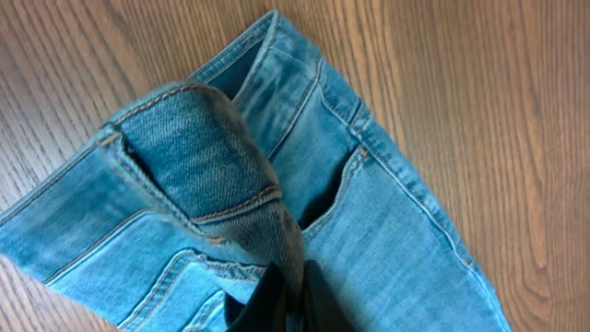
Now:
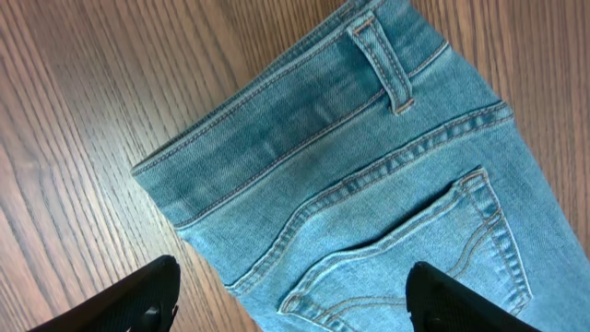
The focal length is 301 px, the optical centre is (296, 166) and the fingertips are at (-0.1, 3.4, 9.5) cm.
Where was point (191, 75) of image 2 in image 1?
[88, 95]
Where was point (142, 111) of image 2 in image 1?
[31, 133]
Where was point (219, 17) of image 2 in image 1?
[118, 37]
